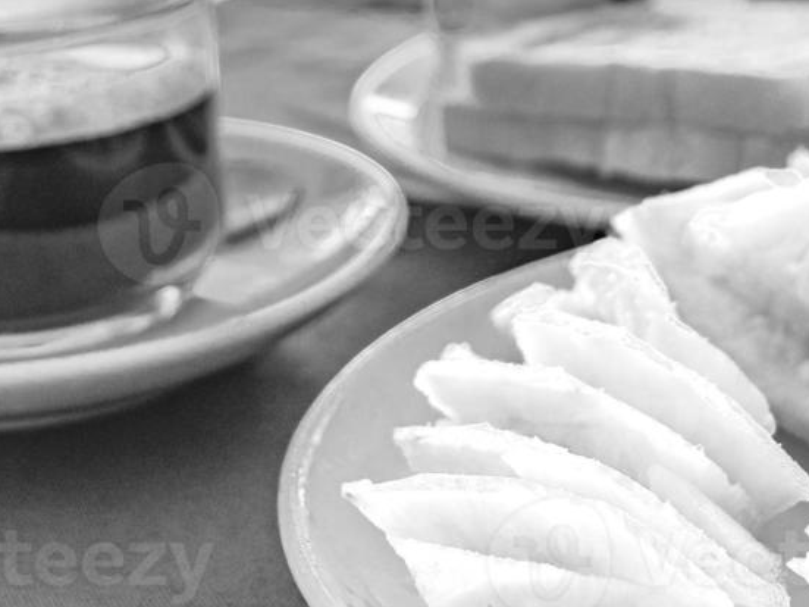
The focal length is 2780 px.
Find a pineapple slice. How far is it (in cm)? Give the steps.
Pixel: (623, 497)
Opposite edges: (401, 429), (786, 593)
Size in pixels = sqrt((786 - 401)^2 + (593 - 429)^2) = 418 px
Physical size ≈ 7.1 cm
Depth = focal length * physical size / size in pixels = 2780 * 7.1 / 418 = 47.2 cm
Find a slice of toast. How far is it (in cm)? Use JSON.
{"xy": [753, 60], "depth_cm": 70.0}
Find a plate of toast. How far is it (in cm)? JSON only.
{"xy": [780, 99], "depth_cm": 67.9}
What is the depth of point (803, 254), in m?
0.535
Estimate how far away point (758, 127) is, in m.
0.683
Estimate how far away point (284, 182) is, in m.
0.671
